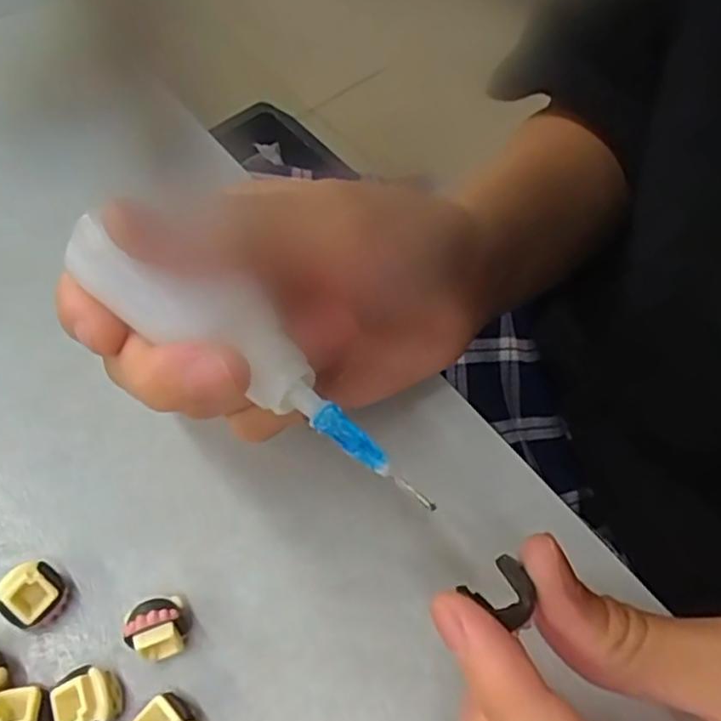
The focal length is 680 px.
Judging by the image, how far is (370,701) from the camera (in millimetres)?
186

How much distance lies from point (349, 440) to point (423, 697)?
0.088 metres

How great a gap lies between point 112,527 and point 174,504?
0.76 inches

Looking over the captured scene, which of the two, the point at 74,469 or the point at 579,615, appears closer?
the point at 579,615

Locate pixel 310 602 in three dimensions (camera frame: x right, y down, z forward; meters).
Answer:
(-0.015, 0.069, 0.197)

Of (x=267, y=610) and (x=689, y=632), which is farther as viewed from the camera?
(x=267, y=610)

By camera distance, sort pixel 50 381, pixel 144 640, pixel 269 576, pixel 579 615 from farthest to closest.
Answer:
pixel 50 381
pixel 269 576
pixel 144 640
pixel 579 615

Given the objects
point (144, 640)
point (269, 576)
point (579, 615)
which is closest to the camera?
point (579, 615)

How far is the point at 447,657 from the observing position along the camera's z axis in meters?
0.193

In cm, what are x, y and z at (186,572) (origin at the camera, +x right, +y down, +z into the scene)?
(-5.0, 6.1, 19.4)

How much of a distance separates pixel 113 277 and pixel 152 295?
12 millimetres

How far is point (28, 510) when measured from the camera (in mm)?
200

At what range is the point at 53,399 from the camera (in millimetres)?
217

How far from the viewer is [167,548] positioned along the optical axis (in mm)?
197

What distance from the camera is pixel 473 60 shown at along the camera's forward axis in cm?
42.6

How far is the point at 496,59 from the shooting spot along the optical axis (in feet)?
1.413

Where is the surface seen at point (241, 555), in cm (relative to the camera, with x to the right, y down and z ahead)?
(-3.5, 5.7, 19.8)

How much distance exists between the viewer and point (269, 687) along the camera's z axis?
0.185 m

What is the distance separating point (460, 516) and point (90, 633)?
0.372 feet

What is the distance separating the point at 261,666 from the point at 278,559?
2.8 centimetres

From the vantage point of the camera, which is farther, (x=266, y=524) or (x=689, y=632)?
(x=266, y=524)

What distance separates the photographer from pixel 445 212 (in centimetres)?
19.2
